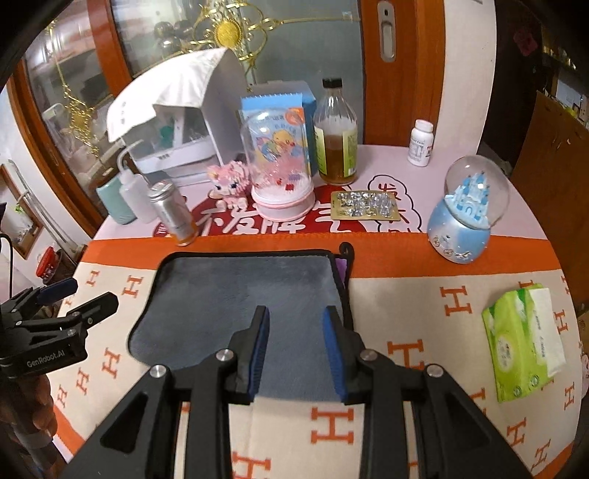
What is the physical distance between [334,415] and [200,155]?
1.618ft

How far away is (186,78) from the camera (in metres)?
0.270

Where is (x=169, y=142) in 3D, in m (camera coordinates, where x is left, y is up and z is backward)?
(0.276, 0.243, -0.395)

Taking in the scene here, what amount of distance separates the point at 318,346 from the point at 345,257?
0.128 m

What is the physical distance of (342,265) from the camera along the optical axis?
0.289m

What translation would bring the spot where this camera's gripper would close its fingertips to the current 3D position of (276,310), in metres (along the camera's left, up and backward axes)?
(0.024, -0.032, -0.137)

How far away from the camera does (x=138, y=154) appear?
39.6cm

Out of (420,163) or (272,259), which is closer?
(272,259)

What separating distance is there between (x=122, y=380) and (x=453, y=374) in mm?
460

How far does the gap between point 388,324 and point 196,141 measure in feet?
1.499

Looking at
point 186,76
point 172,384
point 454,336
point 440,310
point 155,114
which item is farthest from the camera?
point 155,114

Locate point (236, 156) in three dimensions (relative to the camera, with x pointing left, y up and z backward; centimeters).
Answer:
(13.9, 22.6, -48.1)

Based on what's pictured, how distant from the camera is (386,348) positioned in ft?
0.755

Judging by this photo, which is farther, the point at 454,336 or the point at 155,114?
the point at 155,114

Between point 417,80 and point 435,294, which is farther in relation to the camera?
point 417,80

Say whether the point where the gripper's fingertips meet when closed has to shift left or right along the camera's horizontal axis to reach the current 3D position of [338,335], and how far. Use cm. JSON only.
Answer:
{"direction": "right", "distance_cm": 1.8}

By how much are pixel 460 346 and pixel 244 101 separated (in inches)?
20.03

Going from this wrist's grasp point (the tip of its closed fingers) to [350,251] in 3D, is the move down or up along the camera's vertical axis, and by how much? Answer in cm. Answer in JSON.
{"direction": "up", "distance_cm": 3.9}

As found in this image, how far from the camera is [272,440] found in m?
0.182

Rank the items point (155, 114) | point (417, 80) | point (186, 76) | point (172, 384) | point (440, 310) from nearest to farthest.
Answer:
point (172, 384)
point (440, 310)
point (186, 76)
point (155, 114)
point (417, 80)

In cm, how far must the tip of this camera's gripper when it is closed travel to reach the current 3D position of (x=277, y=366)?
12.2

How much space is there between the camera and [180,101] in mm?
284

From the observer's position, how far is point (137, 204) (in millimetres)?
393

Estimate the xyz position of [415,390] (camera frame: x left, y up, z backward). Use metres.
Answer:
(-0.044, -0.050, -0.062)

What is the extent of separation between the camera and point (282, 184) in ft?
1.144

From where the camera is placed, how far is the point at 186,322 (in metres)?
0.266

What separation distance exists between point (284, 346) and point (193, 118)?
0.428m
